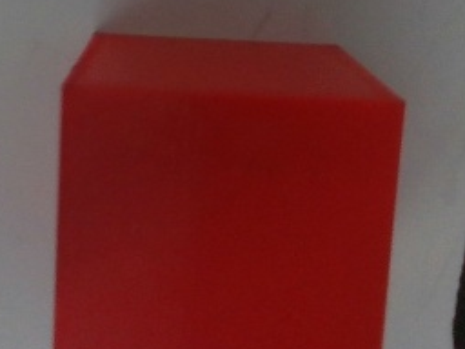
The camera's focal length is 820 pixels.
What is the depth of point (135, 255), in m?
0.120
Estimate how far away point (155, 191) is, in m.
0.119
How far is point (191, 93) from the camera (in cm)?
11.7
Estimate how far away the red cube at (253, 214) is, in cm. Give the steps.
Physical size ≈ 5.0 cm
Edge pixels: (59, 209), (393, 219)
Size in pixels = √((393 - 59)² + (219 - 209)²) = 334 px
Distance = focal length · physical size / size in pixels = 820 · 5.0 / 334 = 12.3 cm
